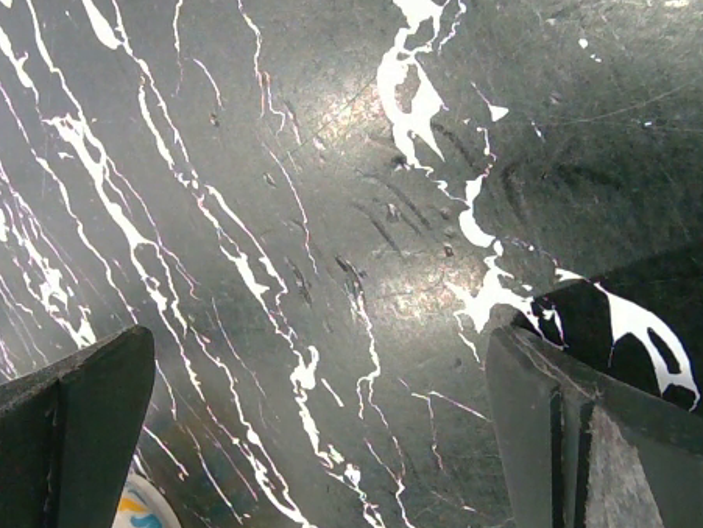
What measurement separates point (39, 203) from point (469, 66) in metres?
0.238

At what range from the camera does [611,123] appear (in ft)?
0.381

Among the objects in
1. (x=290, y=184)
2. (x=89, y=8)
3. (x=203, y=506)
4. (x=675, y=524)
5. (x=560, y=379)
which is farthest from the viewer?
(x=203, y=506)

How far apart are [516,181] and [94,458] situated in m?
0.101

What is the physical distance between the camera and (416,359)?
0.173 meters

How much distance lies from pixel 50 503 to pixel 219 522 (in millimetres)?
233

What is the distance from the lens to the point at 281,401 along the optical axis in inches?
8.91

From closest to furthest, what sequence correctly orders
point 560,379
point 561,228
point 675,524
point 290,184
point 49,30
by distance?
point 675,524 < point 560,379 < point 561,228 < point 290,184 < point 49,30

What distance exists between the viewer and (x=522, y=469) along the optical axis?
122 millimetres

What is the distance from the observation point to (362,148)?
15.7 cm

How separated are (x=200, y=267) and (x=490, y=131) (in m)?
0.129

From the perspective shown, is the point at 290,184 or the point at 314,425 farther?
the point at 314,425

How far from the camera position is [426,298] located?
163mm

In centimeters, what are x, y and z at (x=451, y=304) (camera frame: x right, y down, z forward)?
(2.6, 1.0, 15.8)

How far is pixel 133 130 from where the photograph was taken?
218 millimetres

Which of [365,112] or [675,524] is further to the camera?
[365,112]

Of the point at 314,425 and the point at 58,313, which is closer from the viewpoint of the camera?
the point at 314,425

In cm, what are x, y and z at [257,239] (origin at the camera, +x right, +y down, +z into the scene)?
(-3.0, -0.8, 19.7)

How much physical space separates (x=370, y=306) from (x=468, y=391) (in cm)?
3.6

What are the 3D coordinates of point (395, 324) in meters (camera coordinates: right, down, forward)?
(0.012, 0.017, 0.173)

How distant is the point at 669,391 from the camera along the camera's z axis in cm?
13.0

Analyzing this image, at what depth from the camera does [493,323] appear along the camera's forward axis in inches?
5.98

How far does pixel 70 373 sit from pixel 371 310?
0.090 m
